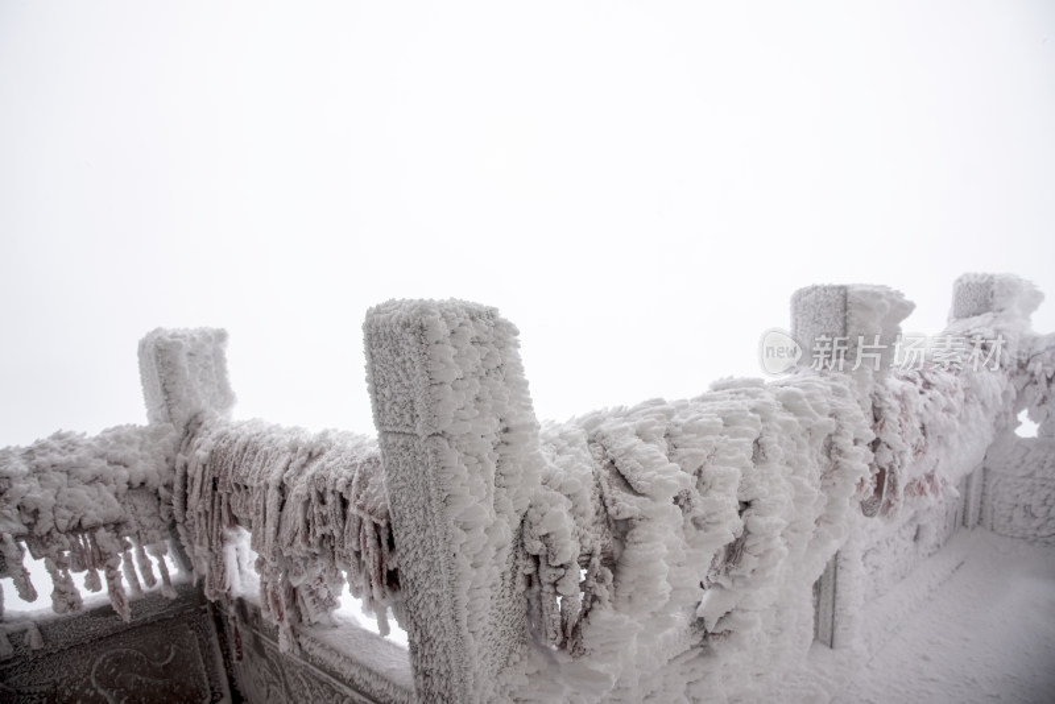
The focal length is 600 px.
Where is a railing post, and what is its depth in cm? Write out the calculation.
Position in the image: (863, 356)
Edge pixels: (834, 646), (852, 285)
Span in the image = √((852 − 834)² + (646 − 285)²) = 361 px
Physical span ≈ 125.0 cm
Distance = focal length × physical span / span in the image = 600 × 125.0 / 361 = 207.8 cm
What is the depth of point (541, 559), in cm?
134.1
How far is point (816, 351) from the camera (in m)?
2.142
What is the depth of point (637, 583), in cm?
133.0
